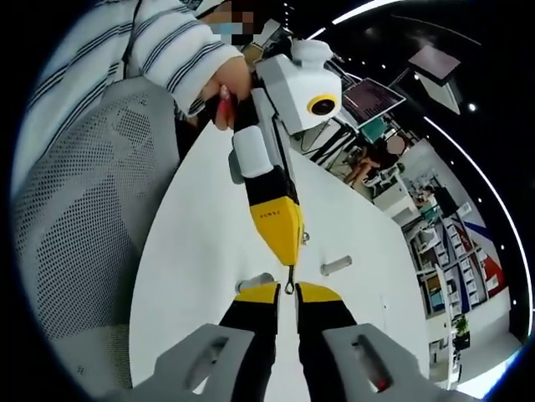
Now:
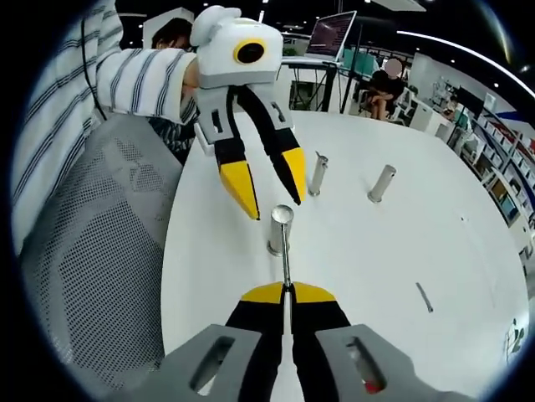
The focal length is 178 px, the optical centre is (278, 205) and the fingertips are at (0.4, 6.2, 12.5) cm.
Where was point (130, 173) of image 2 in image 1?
[129, 151]
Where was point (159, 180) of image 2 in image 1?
[153, 169]
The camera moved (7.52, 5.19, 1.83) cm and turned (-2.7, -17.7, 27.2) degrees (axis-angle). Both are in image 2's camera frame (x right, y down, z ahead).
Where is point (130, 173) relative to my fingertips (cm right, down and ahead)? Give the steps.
Same point in image 1: (129, 151)
Lens distortion: too large to triangulate
Depth by eye ≈ 19.2 cm
Right of the camera ≈ -22.0 cm
Down from the camera ≈ -4.7 cm
Offset = (right, down, depth) − fingertips = (-22.0, -4.7, 19.2) − (0.4, 6.2, 12.5) = (-22.4, -10.9, 6.7) cm
Between the fingers? no
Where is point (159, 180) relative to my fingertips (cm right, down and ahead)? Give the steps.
Same point in image 1: (153, 169)
Lens distortion: significant, but it mostly cancels in the depth
Corrected for the turn = (153, 169) rotated by (2.7, 17.7, -27.2) degrees = (217, 207)
Shift in x = 217 − 159 = 58 px
Pixels from centre = 217 − 278 = -61 px
Depth = (focal length × move right − pixels from centre × move ahead) / shift = (178 × 7.52 − (-61) × 1.83) / 58 = (1338.56 − (-111.63)) / 58 = 1450.19 / 58 = 25.0 cm
Right of the camera ≈ -20.3 cm
Down from the camera ≈ -4.2 cm
Offset = (right, down, depth) − fingertips = (-20.3, -4.2, 25.0) − (0.4, 6.2, 12.5) = (-20.7, -10.4, 12.5) cm
Between the fingers? no
